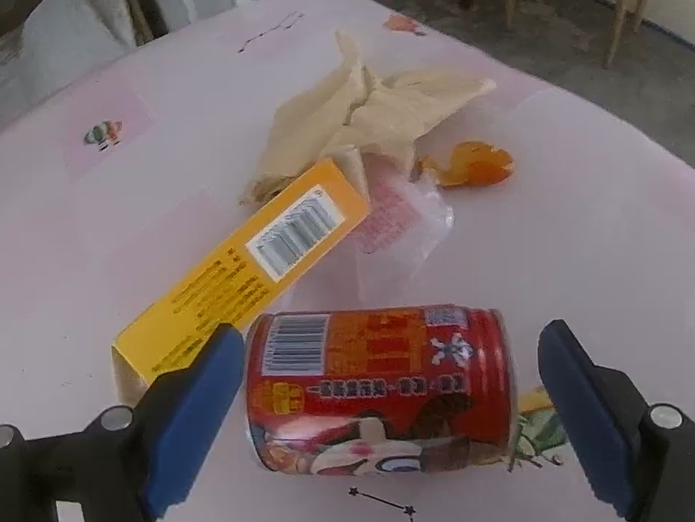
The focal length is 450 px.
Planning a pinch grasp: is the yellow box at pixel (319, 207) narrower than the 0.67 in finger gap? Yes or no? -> No.
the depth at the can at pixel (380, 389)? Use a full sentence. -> The scene depth at the can at pixel (380, 389) is 5.1 in.
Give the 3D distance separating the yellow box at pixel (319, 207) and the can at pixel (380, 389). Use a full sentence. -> The straight-line distance between the yellow box at pixel (319, 207) and the can at pixel (380, 389) is 3.0 in.
